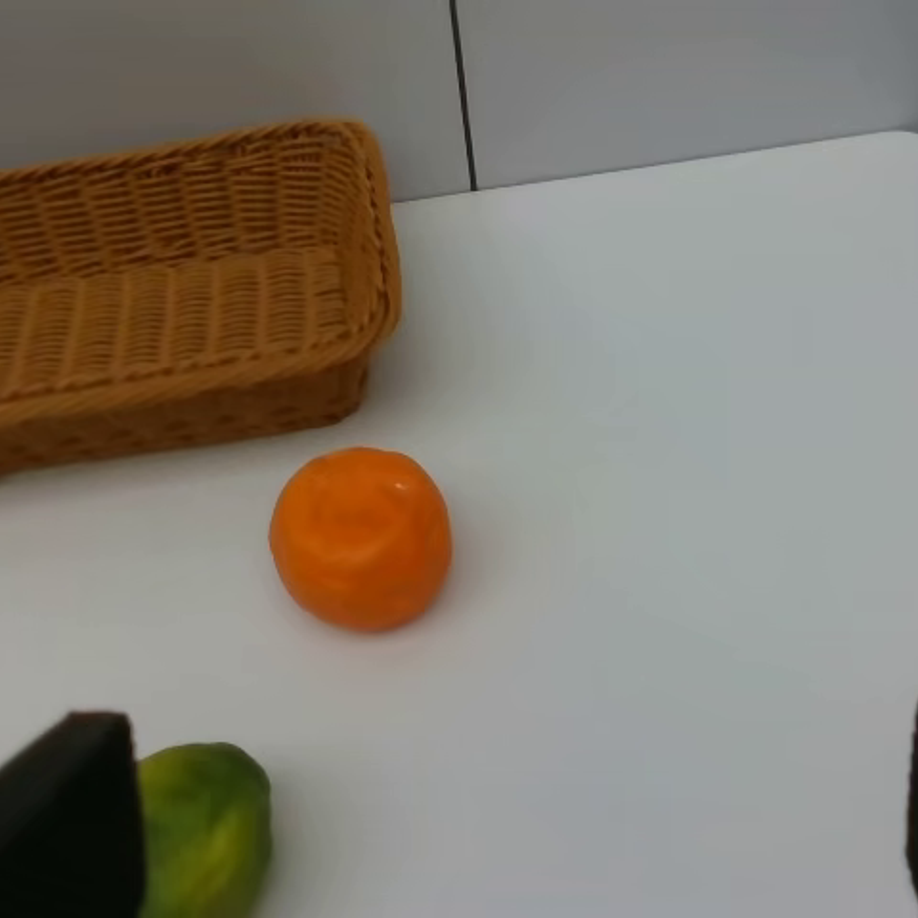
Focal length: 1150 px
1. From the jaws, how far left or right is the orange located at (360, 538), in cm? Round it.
I'd say 5 cm to the left.
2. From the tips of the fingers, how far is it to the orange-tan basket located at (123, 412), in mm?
Something like 427 mm.
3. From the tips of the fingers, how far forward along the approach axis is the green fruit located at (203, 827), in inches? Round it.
Still 8 in.
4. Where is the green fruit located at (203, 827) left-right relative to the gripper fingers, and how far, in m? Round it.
For the green fruit located at (203, 827): 0.09 m to the left.
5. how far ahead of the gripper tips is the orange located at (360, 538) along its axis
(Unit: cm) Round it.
About 30 cm, forward only.
